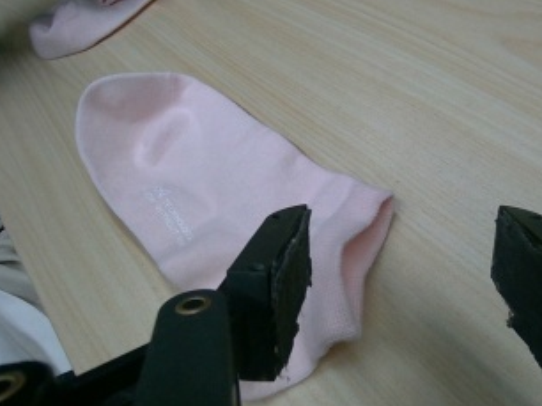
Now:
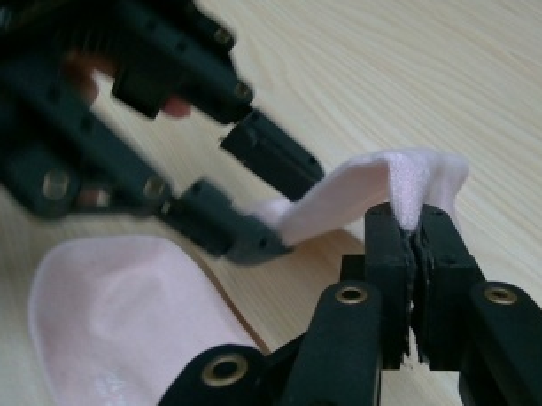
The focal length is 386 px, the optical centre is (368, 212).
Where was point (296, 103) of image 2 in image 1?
out of view
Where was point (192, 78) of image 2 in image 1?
moved
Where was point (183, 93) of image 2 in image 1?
moved
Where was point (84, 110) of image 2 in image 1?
moved
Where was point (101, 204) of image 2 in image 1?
moved
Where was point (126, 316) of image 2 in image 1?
[162, 145]
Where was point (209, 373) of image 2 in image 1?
on the gripper
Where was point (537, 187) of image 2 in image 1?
out of view
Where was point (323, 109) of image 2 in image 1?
out of view
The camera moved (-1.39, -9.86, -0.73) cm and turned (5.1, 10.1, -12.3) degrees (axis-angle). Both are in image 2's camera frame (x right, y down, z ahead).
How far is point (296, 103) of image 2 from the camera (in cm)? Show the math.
In image 1: out of view, so can't triangulate
Depth ~ 28.5 cm
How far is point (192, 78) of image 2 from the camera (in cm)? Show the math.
In image 1: it moved, so can't triangulate
Depth ~ 13.1 cm
